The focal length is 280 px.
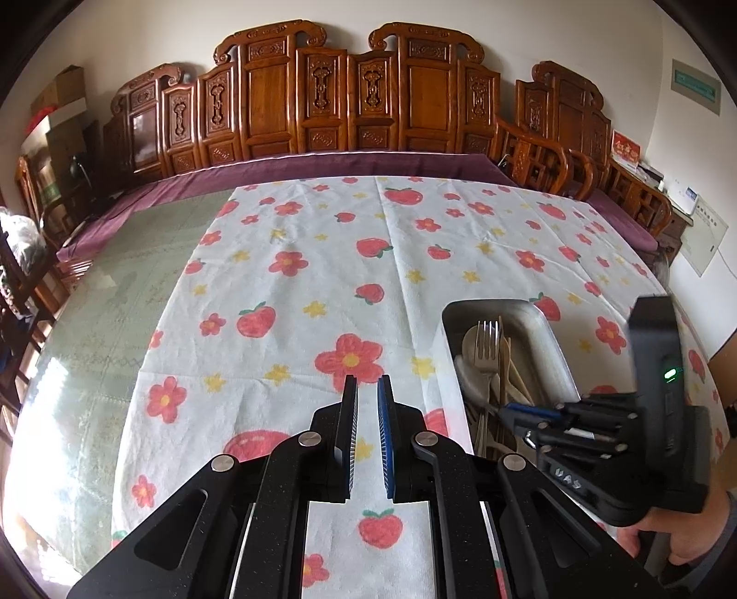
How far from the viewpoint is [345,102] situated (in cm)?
96.5

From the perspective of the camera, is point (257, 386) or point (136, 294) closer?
point (257, 386)

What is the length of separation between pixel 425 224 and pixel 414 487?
1.499 ft

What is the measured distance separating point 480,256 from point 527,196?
0.372 metres

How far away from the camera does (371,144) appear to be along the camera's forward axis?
109.1cm

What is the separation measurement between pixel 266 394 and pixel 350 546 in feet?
0.540

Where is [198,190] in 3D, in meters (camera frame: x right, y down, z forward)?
(-0.646, -0.469, 0.863)

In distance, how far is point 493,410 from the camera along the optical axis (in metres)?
0.234

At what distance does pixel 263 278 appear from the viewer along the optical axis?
370mm

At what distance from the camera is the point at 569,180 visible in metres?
0.665

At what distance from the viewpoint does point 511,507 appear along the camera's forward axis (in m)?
0.050

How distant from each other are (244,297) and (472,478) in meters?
0.347

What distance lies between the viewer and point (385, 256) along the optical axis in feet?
1.323

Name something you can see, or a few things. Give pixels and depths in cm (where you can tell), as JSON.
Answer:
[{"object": "strawberry-print cloth", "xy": [323, 258], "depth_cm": 39.9}, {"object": "worktop", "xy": [106, 323]}]

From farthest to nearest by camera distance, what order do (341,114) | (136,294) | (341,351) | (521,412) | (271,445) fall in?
(341,114) > (136,294) > (341,351) > (271,445) > (521,412)

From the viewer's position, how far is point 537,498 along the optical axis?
0.052 m

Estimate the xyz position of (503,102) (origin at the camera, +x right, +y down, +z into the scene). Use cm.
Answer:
(66.1, -102.6, 97.8)
